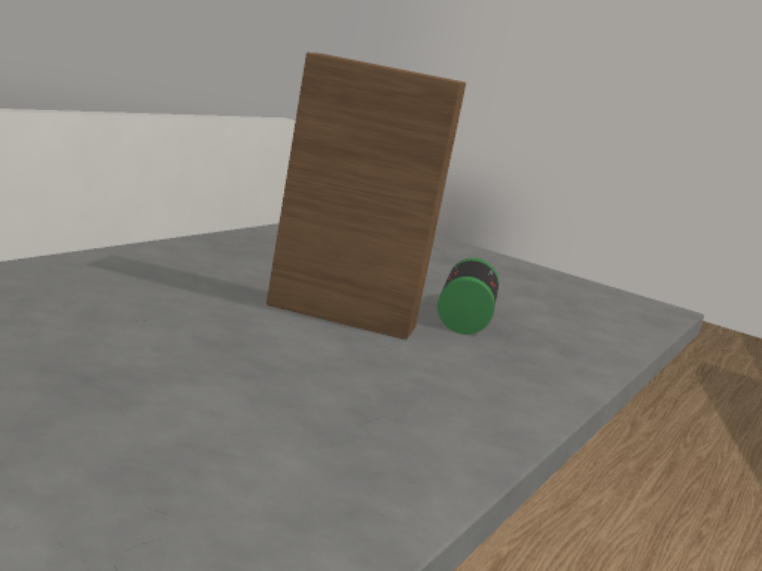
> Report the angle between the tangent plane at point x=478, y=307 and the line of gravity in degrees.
Around 0°
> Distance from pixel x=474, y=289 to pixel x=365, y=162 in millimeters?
Around 173 mm
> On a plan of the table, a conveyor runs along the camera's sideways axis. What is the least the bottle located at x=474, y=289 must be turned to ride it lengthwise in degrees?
Around 80°
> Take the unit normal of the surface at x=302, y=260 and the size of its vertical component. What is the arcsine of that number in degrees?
Around 0°
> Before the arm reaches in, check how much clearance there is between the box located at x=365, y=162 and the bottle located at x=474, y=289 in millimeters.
Around 20 mm
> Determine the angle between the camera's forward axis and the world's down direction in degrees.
Around 75°
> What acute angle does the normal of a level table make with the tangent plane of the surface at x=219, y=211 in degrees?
Around 0°
